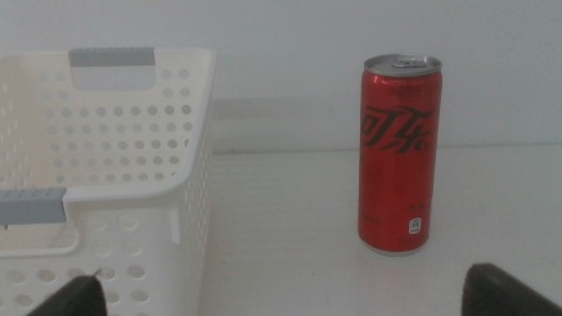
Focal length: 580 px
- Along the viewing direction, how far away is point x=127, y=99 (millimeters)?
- 504 millimeters.
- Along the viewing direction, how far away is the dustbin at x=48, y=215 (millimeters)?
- 262 millimeters.
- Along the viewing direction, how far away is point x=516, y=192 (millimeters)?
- 549 millimeters.
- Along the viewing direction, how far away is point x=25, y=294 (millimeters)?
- 293 millimeters.
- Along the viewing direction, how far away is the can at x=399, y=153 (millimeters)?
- 405 millimeters.
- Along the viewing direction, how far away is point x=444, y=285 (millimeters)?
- 424 millimeters.
